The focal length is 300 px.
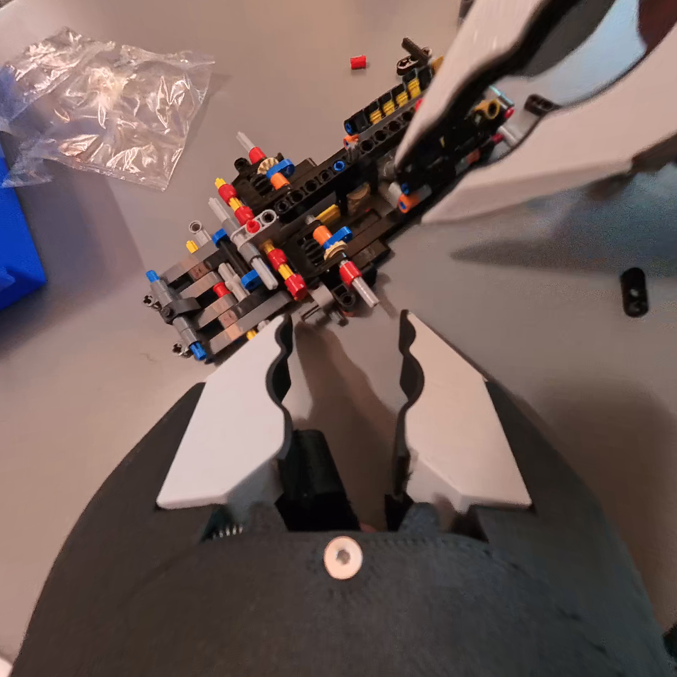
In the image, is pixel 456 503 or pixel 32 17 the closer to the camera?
pixel 456 503

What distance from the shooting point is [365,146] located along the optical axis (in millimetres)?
145

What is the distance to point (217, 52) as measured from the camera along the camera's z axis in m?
0.224

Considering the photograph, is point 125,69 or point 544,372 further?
point 125,69

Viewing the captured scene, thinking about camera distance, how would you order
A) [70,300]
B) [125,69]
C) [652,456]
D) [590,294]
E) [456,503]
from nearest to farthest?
[456,503] → [652,456] → [590,294] → [70,300] → [125,69]

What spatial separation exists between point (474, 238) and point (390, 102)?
7.9 cm

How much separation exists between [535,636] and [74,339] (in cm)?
22.8

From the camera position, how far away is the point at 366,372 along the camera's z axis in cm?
15.0

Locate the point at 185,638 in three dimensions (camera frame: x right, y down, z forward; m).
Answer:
(-0.021, 0.041, 0.040)

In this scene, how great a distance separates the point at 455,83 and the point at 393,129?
0.177 ft

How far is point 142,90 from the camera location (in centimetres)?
21.9

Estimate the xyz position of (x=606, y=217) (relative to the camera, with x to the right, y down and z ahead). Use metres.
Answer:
(0.136, -0.061, 0.153)

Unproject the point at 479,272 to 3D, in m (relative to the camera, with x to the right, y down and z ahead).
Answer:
(0.073, -0.033, 0.155)

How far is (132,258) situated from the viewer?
0.614ft

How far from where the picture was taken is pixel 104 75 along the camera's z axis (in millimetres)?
228

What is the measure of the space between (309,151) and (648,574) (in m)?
0.260

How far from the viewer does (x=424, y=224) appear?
16.6 cm

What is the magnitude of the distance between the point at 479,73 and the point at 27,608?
284 millimetres

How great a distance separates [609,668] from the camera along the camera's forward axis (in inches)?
1.44

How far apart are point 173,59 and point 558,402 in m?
0.320

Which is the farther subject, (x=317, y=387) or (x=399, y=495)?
(x=317, y=387)

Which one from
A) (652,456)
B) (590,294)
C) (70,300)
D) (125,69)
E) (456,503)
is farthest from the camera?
(125,69)

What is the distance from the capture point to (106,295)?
18.3 centimetres
